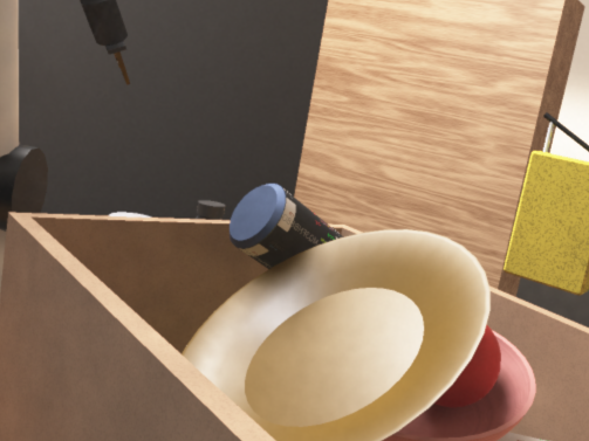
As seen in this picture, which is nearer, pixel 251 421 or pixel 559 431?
pixel 251 421

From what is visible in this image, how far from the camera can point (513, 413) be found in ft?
1.307

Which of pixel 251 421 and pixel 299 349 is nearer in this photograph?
pixel 251 421

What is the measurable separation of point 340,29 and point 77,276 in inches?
85.47

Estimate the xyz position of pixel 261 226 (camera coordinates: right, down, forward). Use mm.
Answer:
(-22, 4, 479)

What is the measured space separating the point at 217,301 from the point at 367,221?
183.4 cm

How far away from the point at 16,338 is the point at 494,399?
0.312 m

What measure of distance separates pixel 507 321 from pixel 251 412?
0.211m

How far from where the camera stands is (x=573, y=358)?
45.4 cm

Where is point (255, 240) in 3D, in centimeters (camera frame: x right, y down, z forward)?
(-2.6, 1.4, 48.0)

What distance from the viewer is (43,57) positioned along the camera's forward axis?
273.5 centimetres

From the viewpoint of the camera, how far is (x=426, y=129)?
7.415ft

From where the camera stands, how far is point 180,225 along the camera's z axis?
568mm

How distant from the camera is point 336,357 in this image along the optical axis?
40.3 centimetres

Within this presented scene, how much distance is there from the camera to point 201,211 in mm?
784

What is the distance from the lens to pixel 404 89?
7.542 feet

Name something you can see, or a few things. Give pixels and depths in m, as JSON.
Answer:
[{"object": "plate", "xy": [347, 339], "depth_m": 0.413}, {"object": "sponge", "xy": [561, 221], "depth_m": 0.570}]
